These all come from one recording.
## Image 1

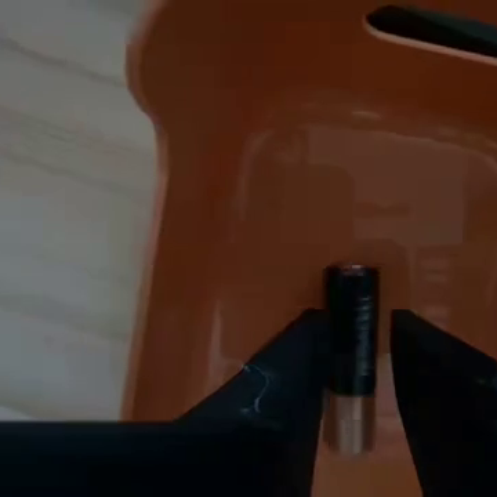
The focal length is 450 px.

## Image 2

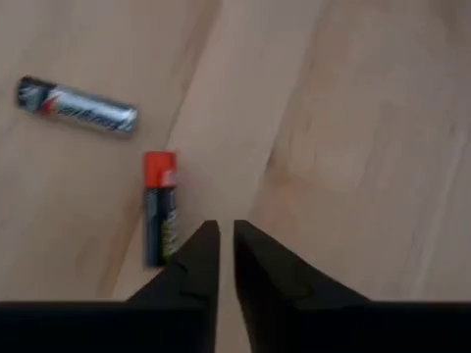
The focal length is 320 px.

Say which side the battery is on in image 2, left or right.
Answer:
left
